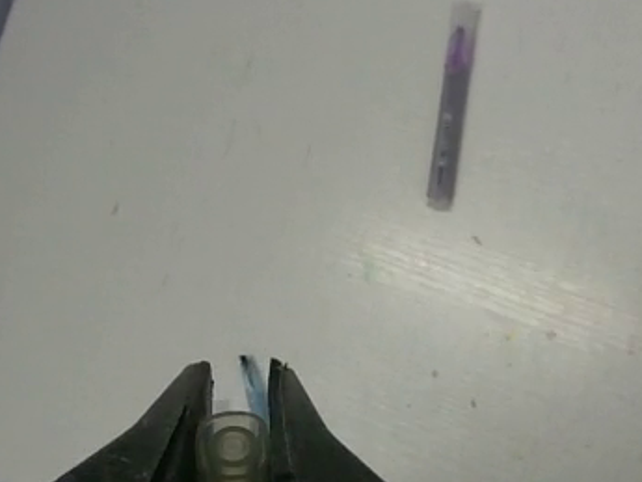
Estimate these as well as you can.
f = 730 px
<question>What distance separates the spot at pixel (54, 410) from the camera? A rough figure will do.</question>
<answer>Around 529 mm.</answer>
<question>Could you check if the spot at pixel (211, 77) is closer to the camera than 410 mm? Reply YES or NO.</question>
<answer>NO.</answer>
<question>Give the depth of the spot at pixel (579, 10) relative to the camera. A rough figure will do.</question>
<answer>Around 407 mm.</answer>
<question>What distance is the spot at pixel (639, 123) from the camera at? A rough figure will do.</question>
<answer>Around 379 mm.</answer>
